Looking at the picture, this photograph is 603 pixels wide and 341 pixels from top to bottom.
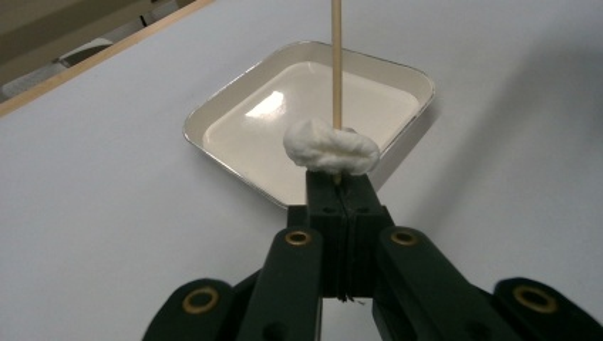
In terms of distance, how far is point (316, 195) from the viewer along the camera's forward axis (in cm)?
9.0

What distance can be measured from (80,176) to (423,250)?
276mm

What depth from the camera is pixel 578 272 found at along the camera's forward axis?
0.144m

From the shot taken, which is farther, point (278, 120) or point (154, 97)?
point (154, 97)

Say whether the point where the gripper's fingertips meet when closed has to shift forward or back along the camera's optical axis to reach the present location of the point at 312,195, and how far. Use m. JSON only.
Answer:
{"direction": "back", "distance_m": 0.023}

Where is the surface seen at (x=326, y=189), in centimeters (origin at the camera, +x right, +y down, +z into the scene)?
(0.7, 0.6, 9.3)

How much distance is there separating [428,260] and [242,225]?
14.5 centimetres

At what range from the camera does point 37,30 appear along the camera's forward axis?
40.56 inches

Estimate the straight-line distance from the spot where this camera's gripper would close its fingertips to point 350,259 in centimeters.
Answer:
3.7

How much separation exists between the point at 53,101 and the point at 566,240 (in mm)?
459

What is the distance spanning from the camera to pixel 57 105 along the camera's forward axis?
0.329m

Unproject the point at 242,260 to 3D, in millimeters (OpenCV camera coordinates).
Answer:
(-34, 52, 178)

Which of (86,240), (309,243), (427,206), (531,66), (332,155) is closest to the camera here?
(309,243)

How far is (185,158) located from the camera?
24.2 cm

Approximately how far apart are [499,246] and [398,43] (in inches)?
8.35

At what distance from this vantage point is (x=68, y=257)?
0.654ft

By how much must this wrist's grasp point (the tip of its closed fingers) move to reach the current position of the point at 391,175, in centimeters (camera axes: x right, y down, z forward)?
(4.8, -0.4, 8.5)

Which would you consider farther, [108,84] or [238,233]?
[108,84]

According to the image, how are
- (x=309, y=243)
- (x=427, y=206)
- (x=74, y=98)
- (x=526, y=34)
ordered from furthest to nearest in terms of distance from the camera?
(x=74, y=98), (x=526, y=34), (x=427, y=206), (x=309, y=243)

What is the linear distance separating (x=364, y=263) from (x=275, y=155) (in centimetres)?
15.4

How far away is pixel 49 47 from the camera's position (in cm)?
108.7

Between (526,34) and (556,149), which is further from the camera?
(526,34)

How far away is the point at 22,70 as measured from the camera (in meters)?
1.059

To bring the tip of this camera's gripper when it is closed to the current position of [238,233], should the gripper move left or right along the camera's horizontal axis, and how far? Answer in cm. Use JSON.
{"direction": "left", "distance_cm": 4.9}

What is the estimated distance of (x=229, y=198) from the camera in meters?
0.209

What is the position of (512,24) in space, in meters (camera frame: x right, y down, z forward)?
(0.195, -0.135, 0.283)

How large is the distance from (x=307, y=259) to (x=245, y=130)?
0.196 meters
